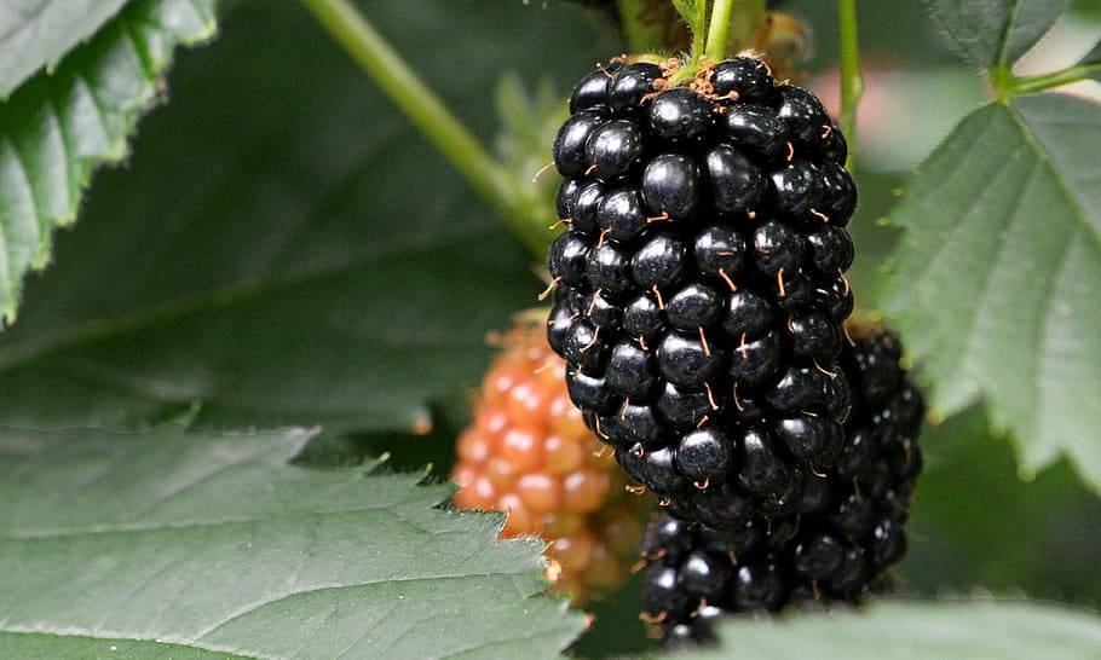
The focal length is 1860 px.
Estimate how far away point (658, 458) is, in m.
0.121
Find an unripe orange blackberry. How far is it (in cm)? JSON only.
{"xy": [548, 468], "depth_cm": 15.4}
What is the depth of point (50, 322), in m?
0.185
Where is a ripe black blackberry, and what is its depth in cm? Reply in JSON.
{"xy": [704, 282], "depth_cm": 11.9}
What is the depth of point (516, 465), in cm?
15.4
